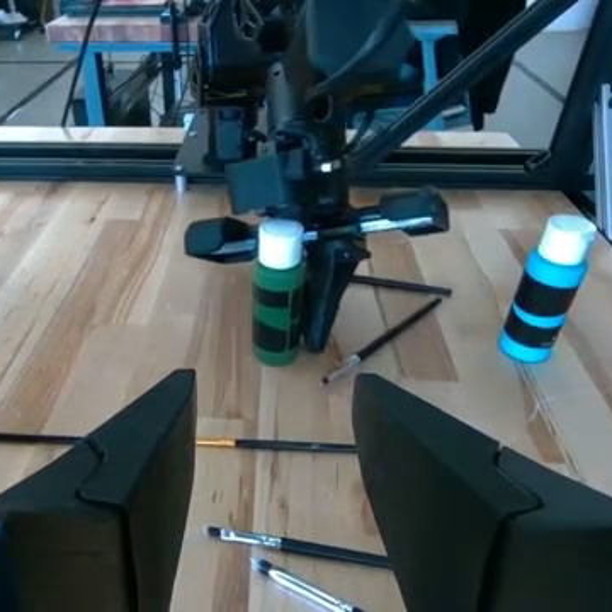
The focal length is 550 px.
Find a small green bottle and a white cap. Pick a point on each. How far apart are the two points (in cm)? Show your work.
Small green bottle: pixel (279, 274), depth ≈ 34.6 cm
White cap: pixel (279, 232), depth ≈ 34.1 cm
Offset in the image plane ≈ 2.6 cm
Depth offset = 34.6 − 34.1 = 0.5 cm
Distance = √(offset in the image plane² + depth offset²) = √(2.6² + 0.5²) = 2.6 cm
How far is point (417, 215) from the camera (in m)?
0.336
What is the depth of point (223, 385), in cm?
36.8
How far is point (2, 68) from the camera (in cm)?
429.6
